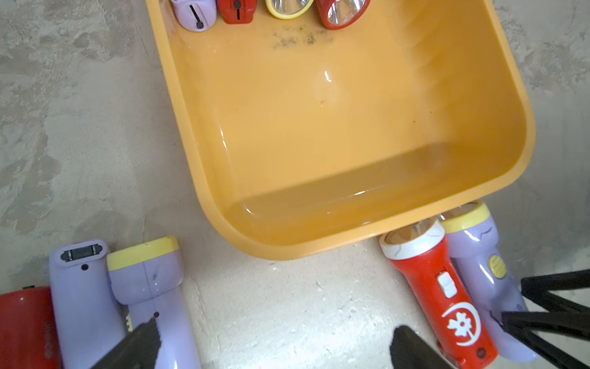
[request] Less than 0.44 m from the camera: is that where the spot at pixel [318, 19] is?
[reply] Yes
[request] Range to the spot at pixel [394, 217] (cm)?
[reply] 16.6 cm
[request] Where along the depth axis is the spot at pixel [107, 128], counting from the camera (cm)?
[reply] 20.6 cm
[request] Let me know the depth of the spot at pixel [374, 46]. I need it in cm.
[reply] 27.1 cm
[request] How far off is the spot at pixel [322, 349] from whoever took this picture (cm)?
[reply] 20.9 cm
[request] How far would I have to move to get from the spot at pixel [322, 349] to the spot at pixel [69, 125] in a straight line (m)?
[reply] 0.266 m
